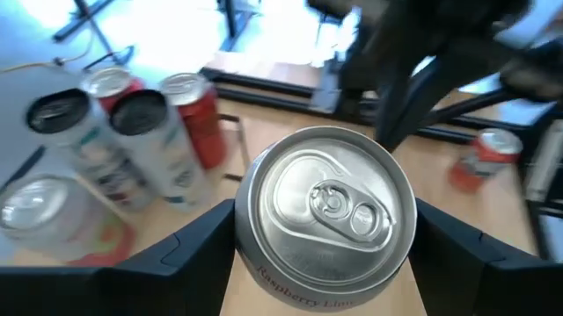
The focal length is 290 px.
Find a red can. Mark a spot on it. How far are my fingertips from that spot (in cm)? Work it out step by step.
Where the fingertips would meet: pixel (310, 210), depth ≈ 11.0 cm
Red can: pixel (495, 150), depth ≈ 45.0 cm
Ahead = object depth - fingertip depth = 45.0 - 11.0 = 34.0 cm
Right of the fingertips ≈ 32.8 cm
Down from the fingertips ≈ -3.6 cm
Straight-line distance = √(ahead² + right² + down²) = √(34.0² + 32.8² + (-3.6)²) = 47.4 cm
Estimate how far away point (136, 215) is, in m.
0.358
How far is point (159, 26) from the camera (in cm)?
239.4
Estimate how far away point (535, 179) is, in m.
0.533
